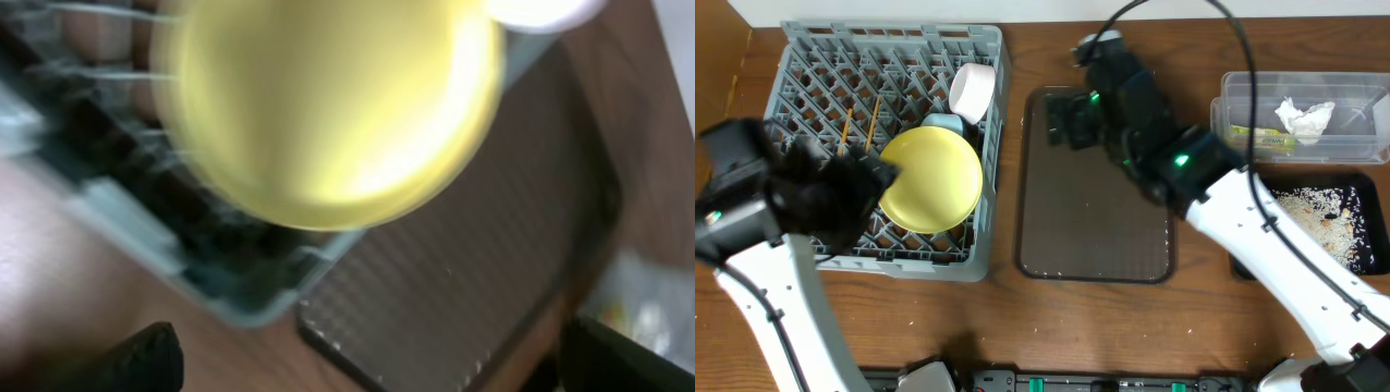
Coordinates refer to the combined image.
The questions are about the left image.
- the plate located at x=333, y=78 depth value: 25.7 centimeters
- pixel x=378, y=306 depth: 44.9 centimeters
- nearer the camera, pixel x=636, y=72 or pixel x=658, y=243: Pixel x=636, y=72
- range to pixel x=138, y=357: 8.4 centimeters
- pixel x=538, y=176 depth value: 50.7 centimeters
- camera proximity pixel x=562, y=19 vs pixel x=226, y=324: Pixel x=562, y=19
